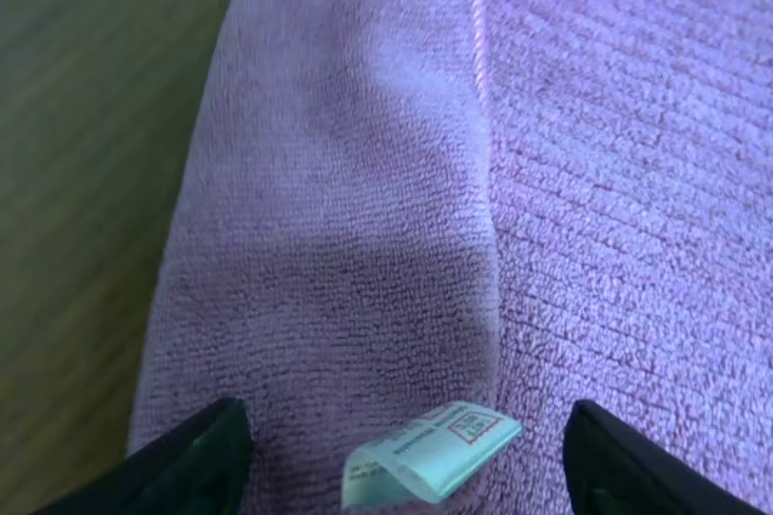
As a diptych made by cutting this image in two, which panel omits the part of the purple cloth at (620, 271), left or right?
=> left
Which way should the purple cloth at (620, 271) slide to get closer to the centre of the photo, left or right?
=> left
